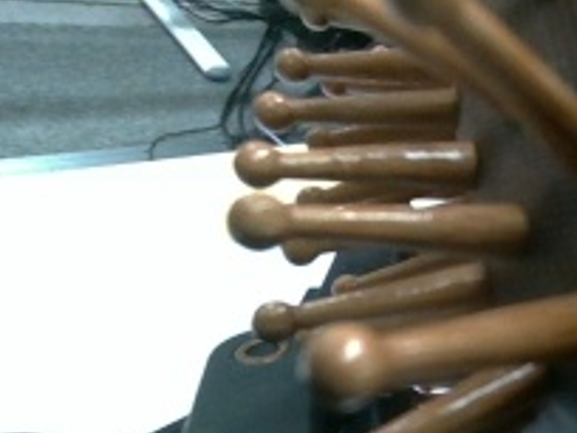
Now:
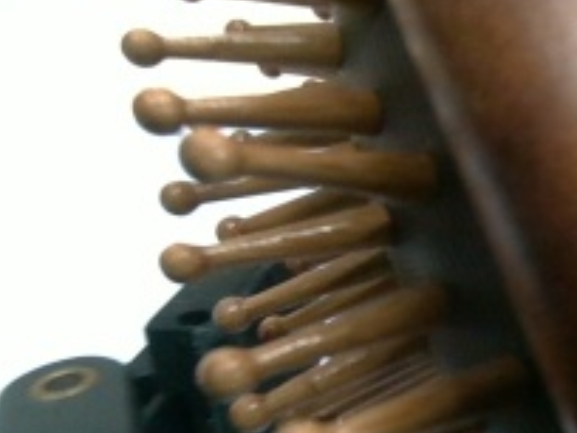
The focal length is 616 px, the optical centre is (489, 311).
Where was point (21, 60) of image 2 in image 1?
out of view
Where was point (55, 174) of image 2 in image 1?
out of view
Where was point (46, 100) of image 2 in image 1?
out of view
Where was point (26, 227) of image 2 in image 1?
out of view
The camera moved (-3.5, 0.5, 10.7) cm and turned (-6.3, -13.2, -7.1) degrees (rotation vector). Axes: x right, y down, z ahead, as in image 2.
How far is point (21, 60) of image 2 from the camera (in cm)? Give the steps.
Same point in image 1: out of view, so can't triangulate
Estimated depth ≈ 24.3 cm
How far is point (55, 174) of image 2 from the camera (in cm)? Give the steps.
Same point in image 1: out of view, so can't triangulate
Estimated depth ≈ 20.6 cm
